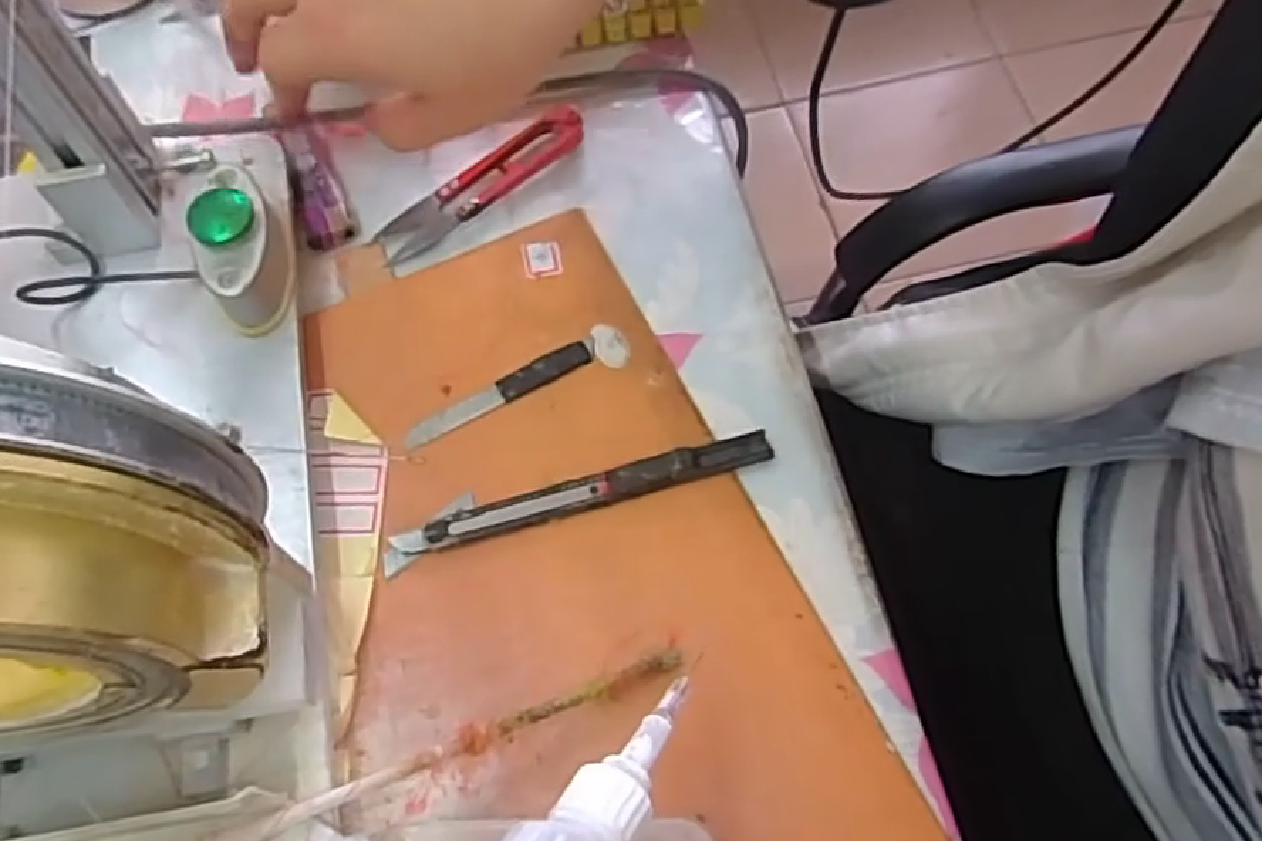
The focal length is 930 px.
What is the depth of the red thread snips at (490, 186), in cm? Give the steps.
Edges: (384, 252), (581, 114)
Physical size across the view ≈ 10.0 cm
Size in the image = √((581 - 384)² + (252 - 114)²) = 241 px
Depth = focal length × physical size / size in the image = 930 × 10.0 / 241 = 38.6 cm
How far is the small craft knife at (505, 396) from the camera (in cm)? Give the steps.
Edges: (406, 439), (591, 347)
Physical size across the view ≈ 7.8 cm
Size in the image = √((591 - 406)² + (439 - 347)²) = 207 px
Depth = focal length × physical size / size in the image = 930 × 7.8 / 207 = 35.0 cm
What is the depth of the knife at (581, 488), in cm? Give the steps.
Edges: (392, 546), (769, 442)
Physical size across the view ≈ 14.0 cm
Size in the image = √((769 - 392)² + (546 - 442)²) = 391 px
Depth = focal length × physical size / size in the image = 930 × 14.0 / 391 = 33.3 cm
